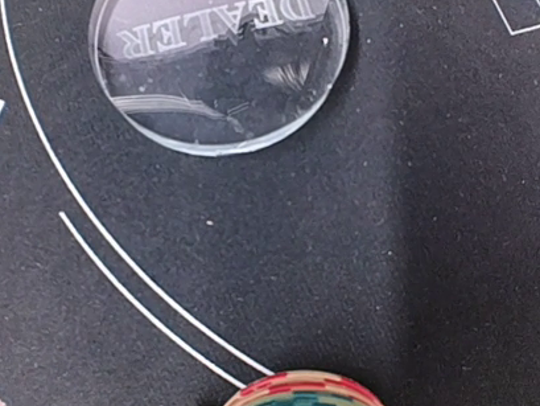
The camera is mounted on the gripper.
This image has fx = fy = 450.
1. Please report the distance between the lens and pixel <48, 13>. Report lengths in cm.
The camera is 10.3 cm from pixel <48, 13>.
2. From the camera, how far is pixel <520, 205>, in cm?
Maybe 10.5 cm.
3. What is the distance between the camera and pixel <396, 17>, in cm?
Approximately 10.8 cm.
4. Depth of pixel <316, 20> from the viewer, in cm?
Somewhere near 10.0 cm.
